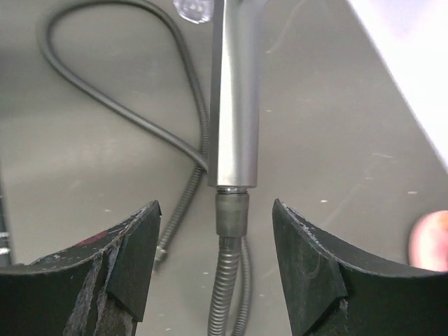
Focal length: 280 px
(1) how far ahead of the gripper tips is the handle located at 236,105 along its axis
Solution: 6.1 centimeters or so.
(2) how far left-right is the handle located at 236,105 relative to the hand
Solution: It's 1.2 centimeters to the right.
